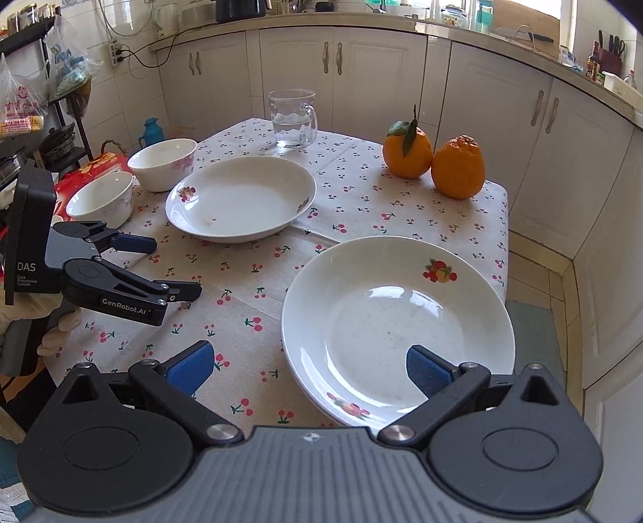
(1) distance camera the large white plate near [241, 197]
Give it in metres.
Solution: ~0.389 m
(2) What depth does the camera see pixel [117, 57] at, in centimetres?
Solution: ~109.3 cm
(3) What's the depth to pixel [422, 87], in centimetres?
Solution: ~90.4 cm
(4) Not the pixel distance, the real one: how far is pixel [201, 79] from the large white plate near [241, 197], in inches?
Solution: ~58.8 in
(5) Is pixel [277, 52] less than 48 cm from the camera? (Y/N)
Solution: N
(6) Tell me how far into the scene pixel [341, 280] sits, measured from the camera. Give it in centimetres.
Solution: ~26.5 cm
